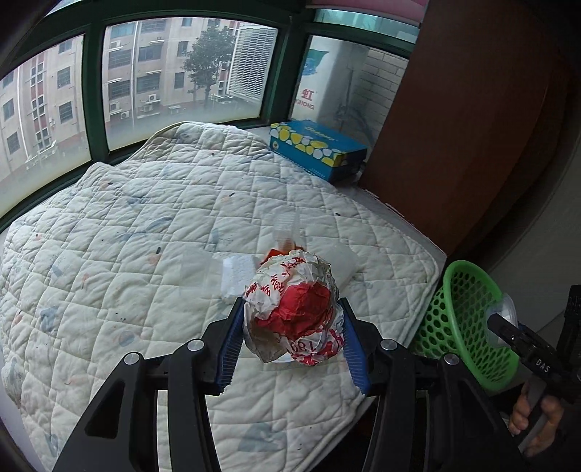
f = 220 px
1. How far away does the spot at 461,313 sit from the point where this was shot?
It's about 411 mm away.
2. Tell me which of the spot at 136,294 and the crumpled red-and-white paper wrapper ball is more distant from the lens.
It's the spot at 136,294.
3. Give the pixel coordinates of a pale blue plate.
I can't tell, because I don't see any pale blue plate.
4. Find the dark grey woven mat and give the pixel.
I can't answer that: there isn't a dark grey woven mat in the photo.
